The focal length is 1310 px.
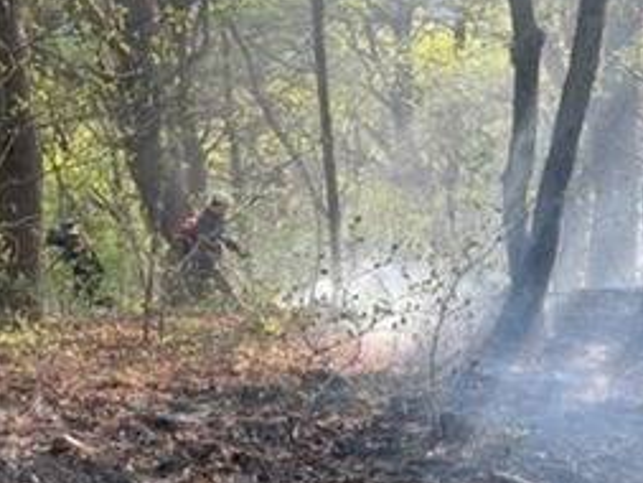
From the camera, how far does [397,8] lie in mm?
27607

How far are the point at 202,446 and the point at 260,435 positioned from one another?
1.83 feet

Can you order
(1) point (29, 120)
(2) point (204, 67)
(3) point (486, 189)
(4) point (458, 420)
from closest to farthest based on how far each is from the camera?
1. (4) point (458, 420)
2. (1) point (29, 120)
3. (2) point (204, 67)
4. (3) point (486, 189)

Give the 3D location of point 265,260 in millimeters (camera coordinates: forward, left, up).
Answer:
(21522, 922, -313)

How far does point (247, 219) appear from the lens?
64.4 ft

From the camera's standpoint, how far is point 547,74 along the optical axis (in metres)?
32.1

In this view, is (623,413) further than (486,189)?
No

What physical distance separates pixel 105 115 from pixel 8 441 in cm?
689

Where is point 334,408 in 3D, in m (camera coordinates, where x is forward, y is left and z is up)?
(9.07, -0.08, -1.14)

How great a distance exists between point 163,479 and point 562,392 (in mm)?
4052

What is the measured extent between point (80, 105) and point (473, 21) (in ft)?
49.9

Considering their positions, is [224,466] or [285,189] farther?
[285,189]

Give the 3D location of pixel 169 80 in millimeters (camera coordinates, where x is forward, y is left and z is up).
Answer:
(15328, 1784, 1888)

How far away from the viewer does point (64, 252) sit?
1346cm

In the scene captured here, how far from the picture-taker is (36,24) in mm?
15401

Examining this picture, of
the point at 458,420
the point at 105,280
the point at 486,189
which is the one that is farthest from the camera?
the point at 486,189

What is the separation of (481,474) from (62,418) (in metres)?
2.56

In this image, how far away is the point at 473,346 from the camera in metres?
11.5

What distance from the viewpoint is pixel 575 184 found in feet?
81.3

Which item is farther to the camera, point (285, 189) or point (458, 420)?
point (285, 189)

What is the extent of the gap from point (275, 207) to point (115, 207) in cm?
945

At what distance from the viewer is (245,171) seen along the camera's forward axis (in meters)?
24.5

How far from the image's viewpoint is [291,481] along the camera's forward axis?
7257 millimetres
